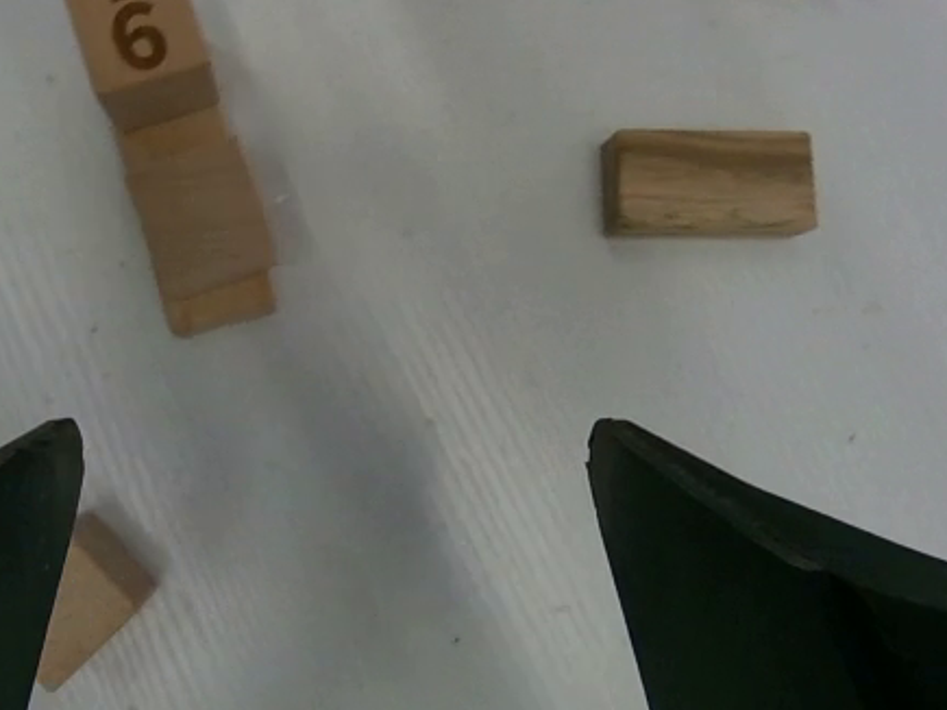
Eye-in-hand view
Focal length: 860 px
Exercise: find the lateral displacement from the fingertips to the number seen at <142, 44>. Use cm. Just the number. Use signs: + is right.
-5.1
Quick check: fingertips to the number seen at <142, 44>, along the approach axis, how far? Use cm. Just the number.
10.6
